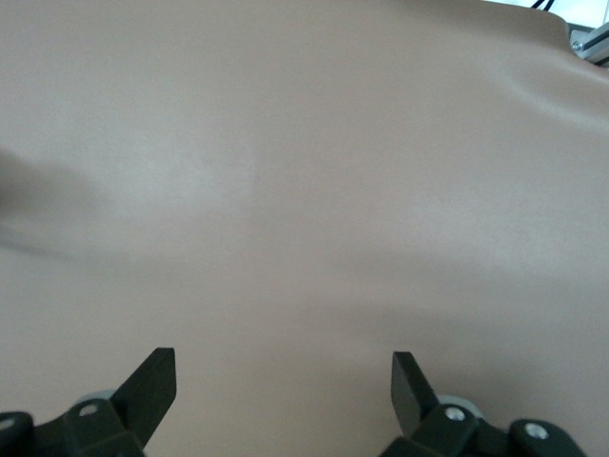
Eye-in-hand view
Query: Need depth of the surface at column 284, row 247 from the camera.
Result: approximately 49.2 centimetres
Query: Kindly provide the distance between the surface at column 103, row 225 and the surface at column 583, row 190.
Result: approximately 64.5 centimetres
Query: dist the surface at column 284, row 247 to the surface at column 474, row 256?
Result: approximately 25.6 centimetres
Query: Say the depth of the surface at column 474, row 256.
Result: approximately 49.6 centimetres
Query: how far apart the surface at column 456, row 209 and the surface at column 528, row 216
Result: approximately 9.9 centimetres
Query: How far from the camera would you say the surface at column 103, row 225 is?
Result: approximately 48.7 centimetres
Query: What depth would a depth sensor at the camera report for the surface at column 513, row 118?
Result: approximately 48.6 centimetres
